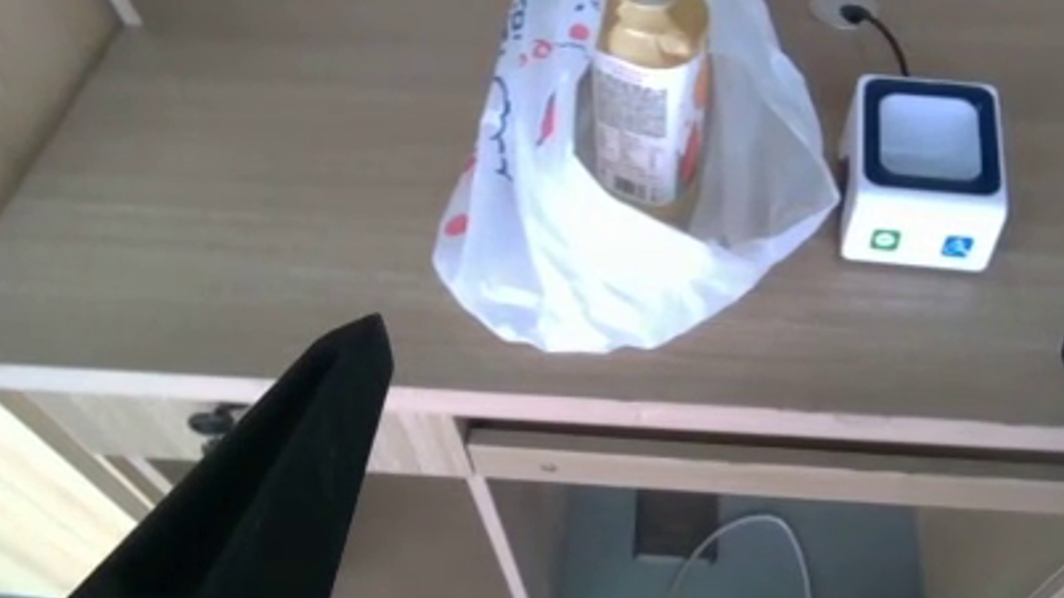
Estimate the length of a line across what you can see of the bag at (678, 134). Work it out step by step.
True span ≈ 22.0 cm
Opposite edges: (493, 75), (836, 185)
Span in pixels = √((836 − 493)² + (185 − 75)²) = 360 px
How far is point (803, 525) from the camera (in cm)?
123.4
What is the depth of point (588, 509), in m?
1.245
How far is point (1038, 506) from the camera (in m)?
0.621
